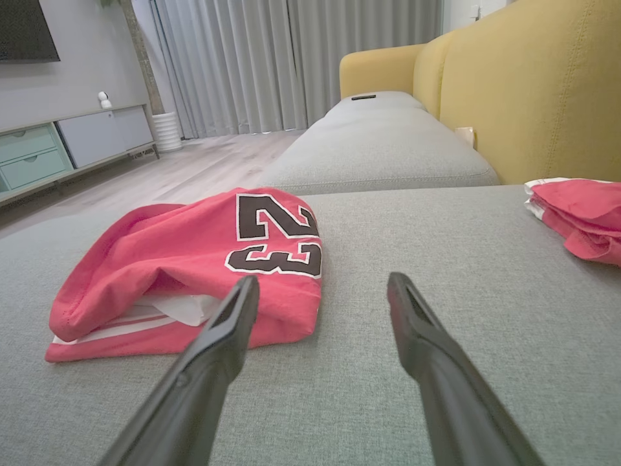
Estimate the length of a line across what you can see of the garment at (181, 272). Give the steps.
Actual span ≈ 20.3 cm
Endpoints: (65, 281), (321, 262)
Span in pixels = √((321 − 65)² + (281 − 262)²) = 257 px
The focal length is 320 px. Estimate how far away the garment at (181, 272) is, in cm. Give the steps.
Depth = focal length × actual span / span in pixels = 320 × 20.3 / 257 = 25.3 cm
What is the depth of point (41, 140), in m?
1.919
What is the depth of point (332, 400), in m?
0.189
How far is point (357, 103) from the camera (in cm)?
174.2
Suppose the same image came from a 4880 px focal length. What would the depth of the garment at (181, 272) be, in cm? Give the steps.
Depth = focal length × actual span / span in pixels = 4880 × 20.3 / 257 = 385.5 cm
